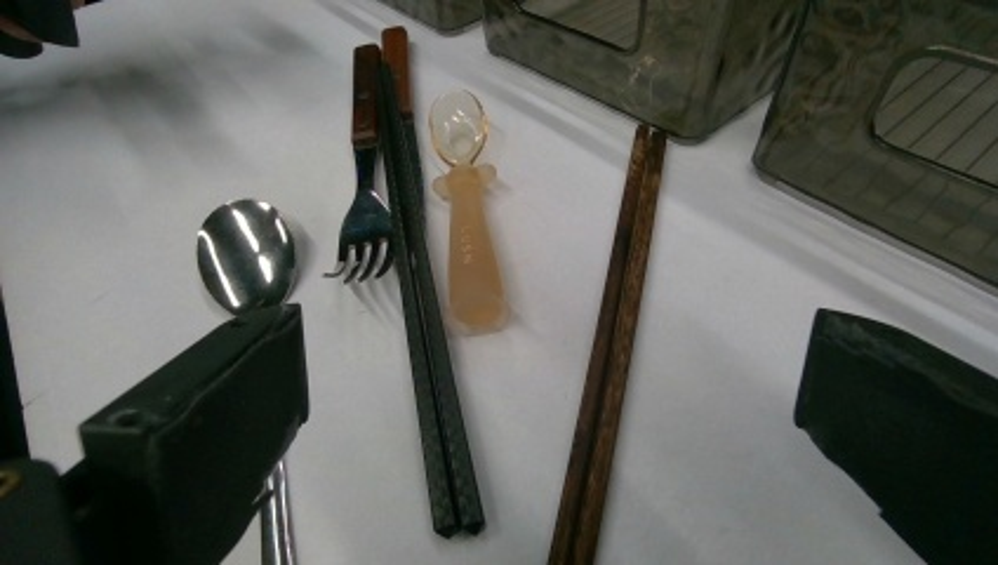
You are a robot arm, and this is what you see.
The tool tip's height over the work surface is 50 mm.
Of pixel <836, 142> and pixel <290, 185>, pixel <836, 142> is higher.
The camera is 141 mm above the work surface.
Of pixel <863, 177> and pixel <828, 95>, pixel <863, 177> is lower.
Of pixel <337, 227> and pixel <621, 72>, pixel <337, 227> is lower.
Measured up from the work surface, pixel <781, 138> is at 21 mm.
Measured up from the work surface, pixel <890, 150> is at 32 mm.
